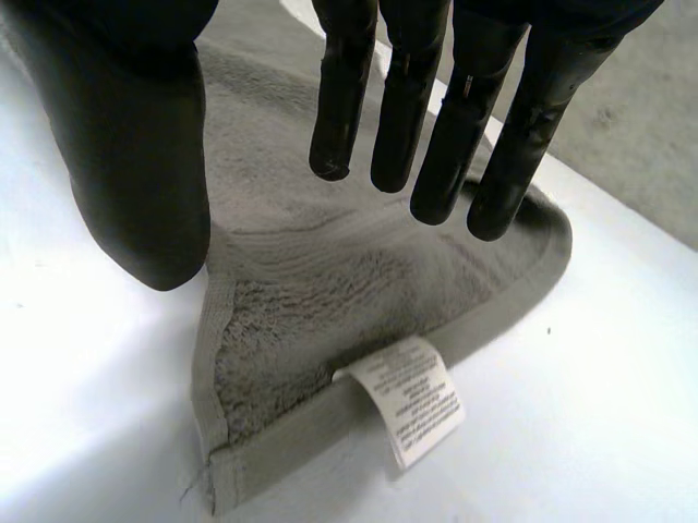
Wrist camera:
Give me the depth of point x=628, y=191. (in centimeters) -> 55 centimeters
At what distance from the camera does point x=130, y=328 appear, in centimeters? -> 15 centimeters
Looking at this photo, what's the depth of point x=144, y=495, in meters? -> 0.11 meters
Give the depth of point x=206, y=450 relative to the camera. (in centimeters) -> 13 centimeters
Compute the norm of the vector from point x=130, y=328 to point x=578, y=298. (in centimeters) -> 28 centimeters
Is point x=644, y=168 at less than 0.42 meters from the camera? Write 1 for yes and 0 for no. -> 0
